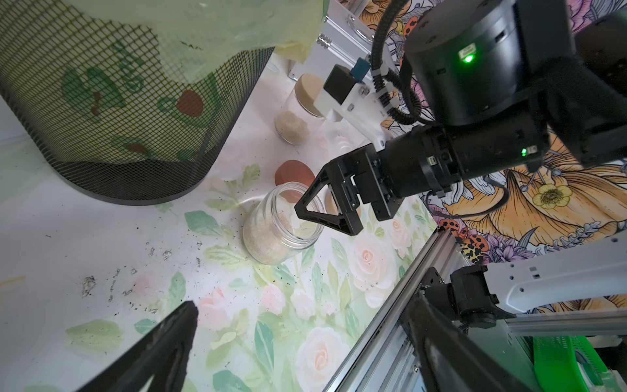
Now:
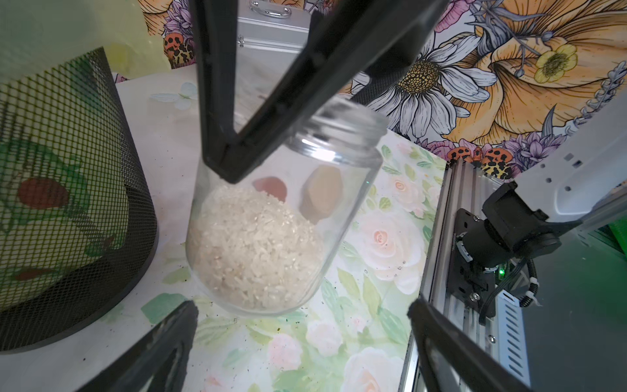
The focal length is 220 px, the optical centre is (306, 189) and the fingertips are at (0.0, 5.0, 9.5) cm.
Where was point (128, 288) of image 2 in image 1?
[180, 194]
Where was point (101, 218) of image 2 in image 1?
[204, 136]
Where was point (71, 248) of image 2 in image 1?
[172, 145]
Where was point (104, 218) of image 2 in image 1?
[203, 137]
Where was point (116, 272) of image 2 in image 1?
[180, 178]
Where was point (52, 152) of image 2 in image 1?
[215, 84]
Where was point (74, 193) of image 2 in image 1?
[205, 114]
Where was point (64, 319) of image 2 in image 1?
[133, 192]
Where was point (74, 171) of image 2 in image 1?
[217, 101]
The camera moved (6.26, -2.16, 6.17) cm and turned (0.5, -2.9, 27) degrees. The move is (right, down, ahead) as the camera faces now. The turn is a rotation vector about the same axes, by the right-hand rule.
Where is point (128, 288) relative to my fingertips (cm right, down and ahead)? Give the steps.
Same point in image 1: (180, 194)
Lens distortion: small
Without the rotation = (180, 194) rotated by (-0.5, 2.9, -27) degrees = (210, 248)
Parallax in x = 210 - 128 = 82 px
Pixels from centre = 210 - 306 = -96 px
Depth = (focal length * move right - pixels from centre * move ahead) / parallax = (220 * 6.26 - (-96) * 6.17) / 82 = (1377.2 - (-592.32)) / 82 = 1969.52 / 82 = 24.0 cm
Right of the camera ~ -19.5 cm
Down from the camera ~ 10.1 cm
Offset = (right, down, depth) - fingertips = (-19.5, 10.1, 24.0) - (0.0, 5.0, 9.5) = (-19.5, 5.1, 14.5) cm
Between the fingers? no
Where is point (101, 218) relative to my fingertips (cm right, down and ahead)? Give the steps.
Same point in image 1: (204, 136)
Lens distortion: small
Without the rotation = (204, 136) rotated by (-0.5, 2.9, -27) degrees = (205, 187)
Parallax in x = 205 - 101 = 104 px
Pixels from centre = 205 - 306 = -101 px
Depth = (focal length * move right - pixels from centre * move ahead) / parallax = (220 * 6.26 - (-101) * 6.17) / 104 = (1377.2 - (-623.17)) / 104 = 2000.37 / 104 = 19.2 cm
Right of the camera ~ -17.9 cm
Down from the camera ~ 2.3 cm
Offset = (right, down, depth) - fingertips = (-17.9, 2.3, 19.2) - (0.0, 5.0, 9.5) = (-17.9, -2.7, 9.7) cm
Between the fingers? no
